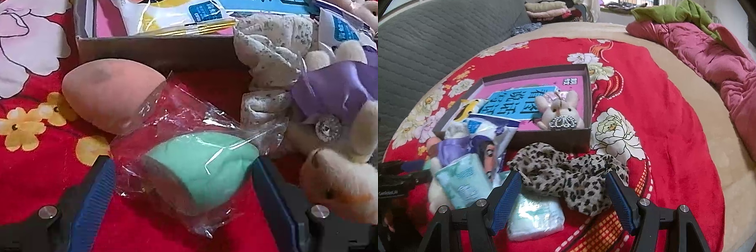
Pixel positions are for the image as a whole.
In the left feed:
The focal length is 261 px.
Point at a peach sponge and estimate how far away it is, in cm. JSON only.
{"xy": [111, 93], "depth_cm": 11.8}
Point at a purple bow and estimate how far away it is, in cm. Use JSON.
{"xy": [337, 86], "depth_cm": 11.6}
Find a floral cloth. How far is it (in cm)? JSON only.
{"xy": [274, 50], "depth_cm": 13.4}
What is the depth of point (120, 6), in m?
0.167
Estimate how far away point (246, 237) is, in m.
0.121
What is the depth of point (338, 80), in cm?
11.6
